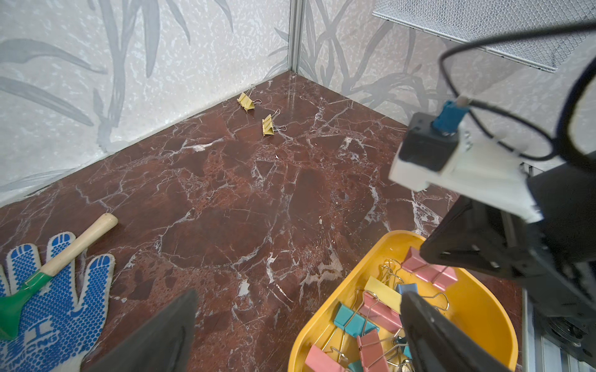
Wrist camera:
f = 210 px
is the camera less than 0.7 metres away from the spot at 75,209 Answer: yes
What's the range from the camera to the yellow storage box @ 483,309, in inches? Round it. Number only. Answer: 10
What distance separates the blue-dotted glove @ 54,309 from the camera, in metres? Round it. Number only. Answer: 0.25
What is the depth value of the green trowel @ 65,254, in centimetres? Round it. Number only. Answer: 27
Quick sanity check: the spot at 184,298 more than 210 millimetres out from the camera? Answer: no
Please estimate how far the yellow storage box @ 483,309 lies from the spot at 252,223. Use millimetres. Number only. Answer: 327
